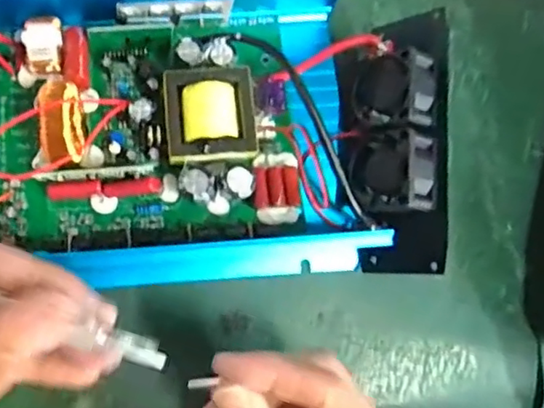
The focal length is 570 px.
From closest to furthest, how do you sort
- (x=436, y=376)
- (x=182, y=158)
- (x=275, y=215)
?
(x=182, y=158), (x=275, y=215), (x=436, y=376)

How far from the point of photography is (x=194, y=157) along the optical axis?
280 millimetres

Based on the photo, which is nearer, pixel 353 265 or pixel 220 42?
pixel 220 42

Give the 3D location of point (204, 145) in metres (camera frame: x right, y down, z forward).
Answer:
(-0.033, -0.029, 0.279)

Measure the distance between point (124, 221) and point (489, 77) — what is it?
0.235m

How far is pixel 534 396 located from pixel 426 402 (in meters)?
0.053

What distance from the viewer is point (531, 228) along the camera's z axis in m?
0.361

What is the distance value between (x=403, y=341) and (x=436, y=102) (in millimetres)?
132

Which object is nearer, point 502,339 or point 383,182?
point 383,182

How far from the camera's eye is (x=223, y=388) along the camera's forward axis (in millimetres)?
247

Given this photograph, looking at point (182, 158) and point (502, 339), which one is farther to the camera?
point (502, 339)

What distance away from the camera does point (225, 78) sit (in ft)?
0.946

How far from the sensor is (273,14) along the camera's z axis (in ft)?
1.064

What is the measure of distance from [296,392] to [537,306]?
0.164 meters

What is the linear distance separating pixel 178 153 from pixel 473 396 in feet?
0.668

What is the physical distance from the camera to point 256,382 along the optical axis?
0.813ft

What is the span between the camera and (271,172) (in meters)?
0.305

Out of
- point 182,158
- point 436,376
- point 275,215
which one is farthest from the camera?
point 436,376

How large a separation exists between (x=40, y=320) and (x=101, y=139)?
0.124m

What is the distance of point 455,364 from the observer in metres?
0.344

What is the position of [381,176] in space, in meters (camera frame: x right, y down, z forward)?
(0.054, -0.016, 0.305)

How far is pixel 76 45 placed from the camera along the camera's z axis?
0.917ft

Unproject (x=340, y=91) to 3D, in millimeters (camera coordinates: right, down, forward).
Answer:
(38, -66, 336)
